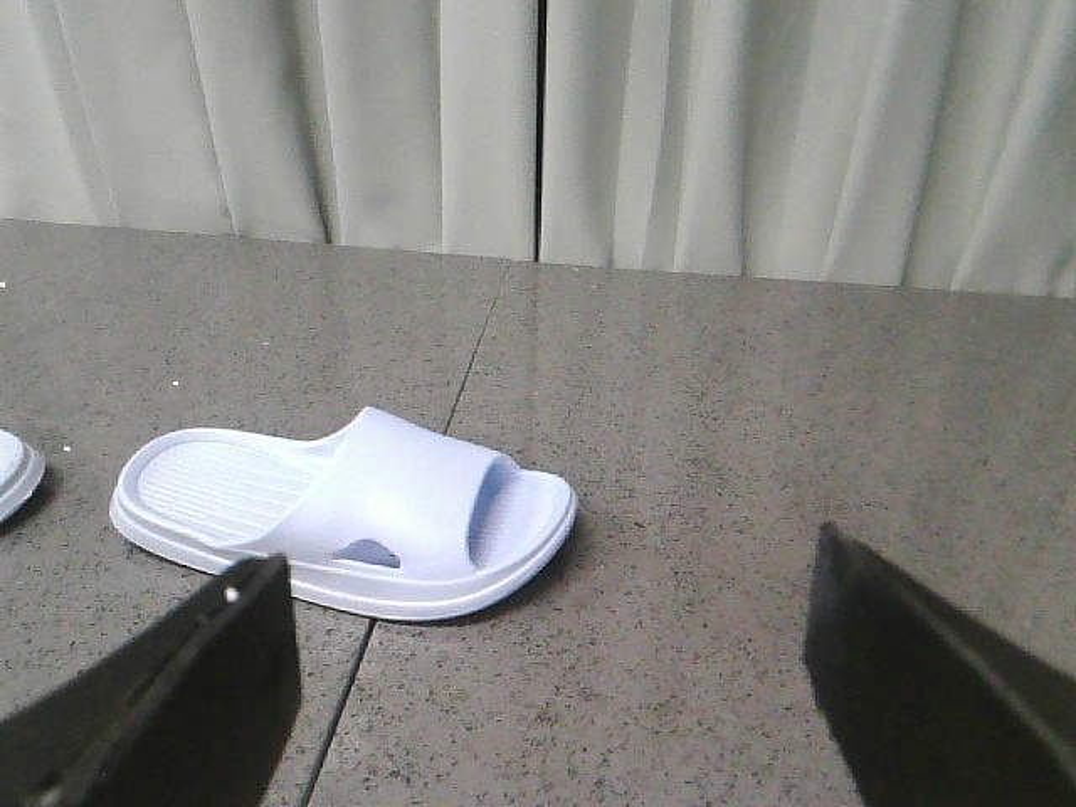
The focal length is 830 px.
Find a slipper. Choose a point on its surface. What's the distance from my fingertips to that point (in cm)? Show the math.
Where the fingertips would meet: at (553, 611), depth ≈ 11.7 cm
Slipper: at (397, 520), depth ≈ 39.6 cm
Forward = object depth - fingertip depth = 39.6 - 11.7 = 27.9 cm
Right of the fingertips ≈ -6.7 cm
Down from the fingertips ≈ 3.3 cm
Total distance = √(forward² + right² + down²) = √(27.9² + (-6.7)² + 3.3²) = 28.9 cm
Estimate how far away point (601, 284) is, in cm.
74.0
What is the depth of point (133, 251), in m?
0.777
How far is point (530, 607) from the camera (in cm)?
40.7
